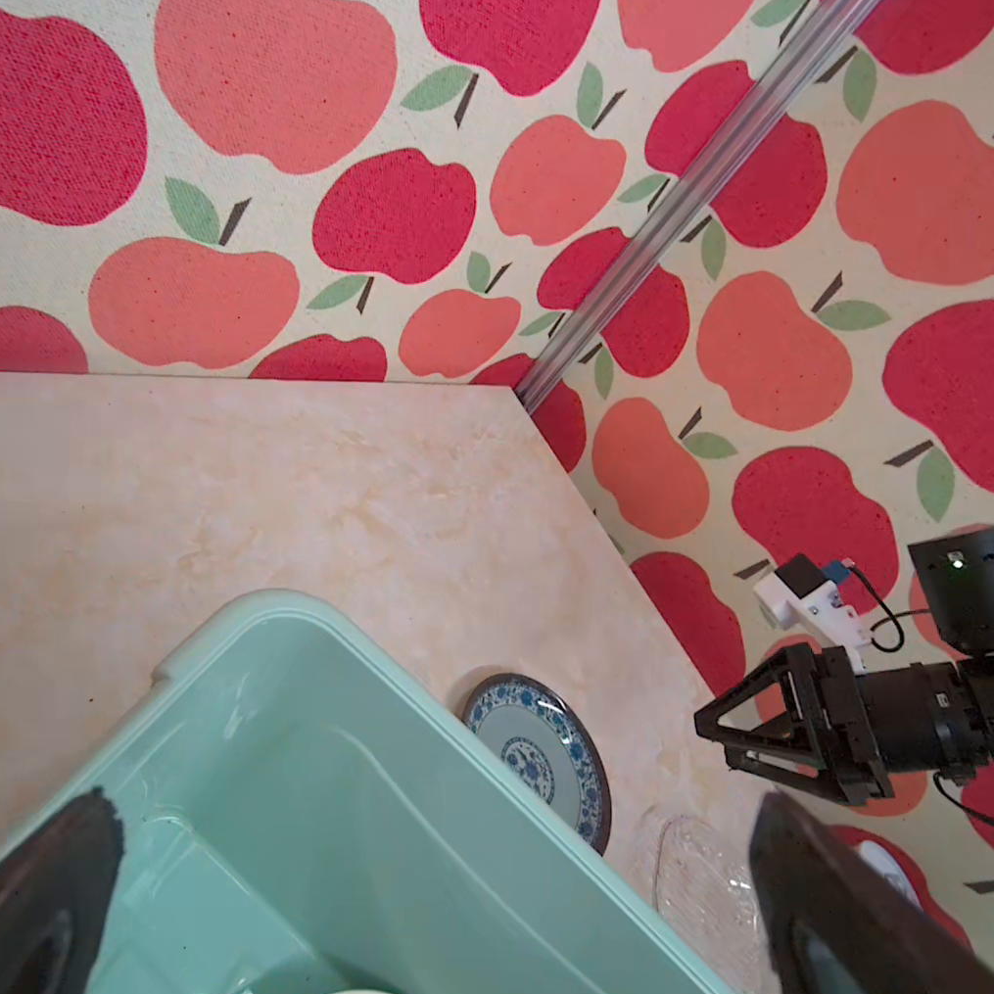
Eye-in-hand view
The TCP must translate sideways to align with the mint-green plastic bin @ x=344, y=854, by 0.046 m to the left.
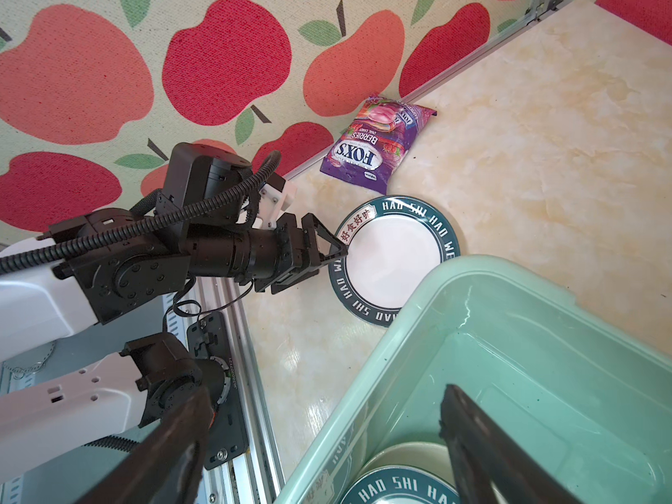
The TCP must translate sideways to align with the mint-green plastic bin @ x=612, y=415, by 0.253 m to the right.
